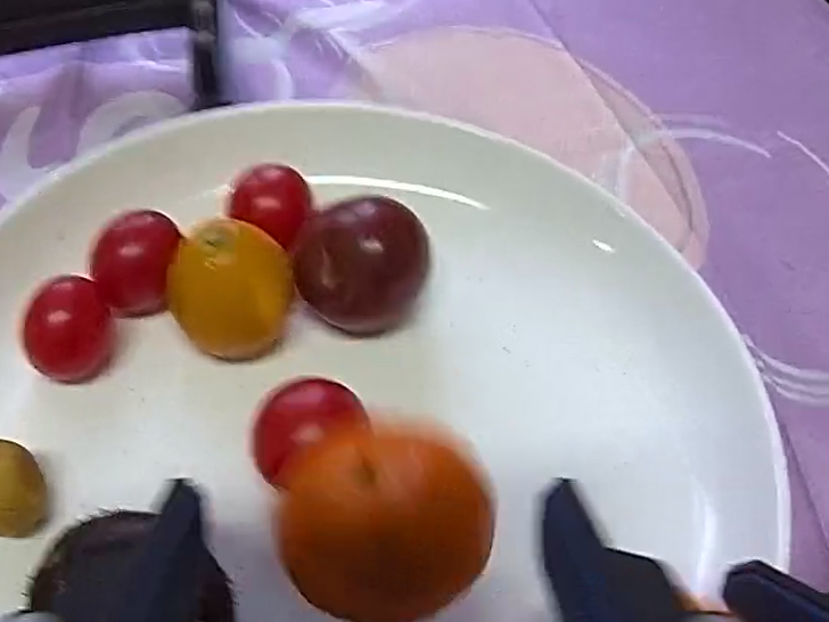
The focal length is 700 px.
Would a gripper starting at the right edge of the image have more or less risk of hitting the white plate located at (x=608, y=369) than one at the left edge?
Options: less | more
more
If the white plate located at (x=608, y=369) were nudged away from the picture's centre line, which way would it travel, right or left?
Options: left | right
right
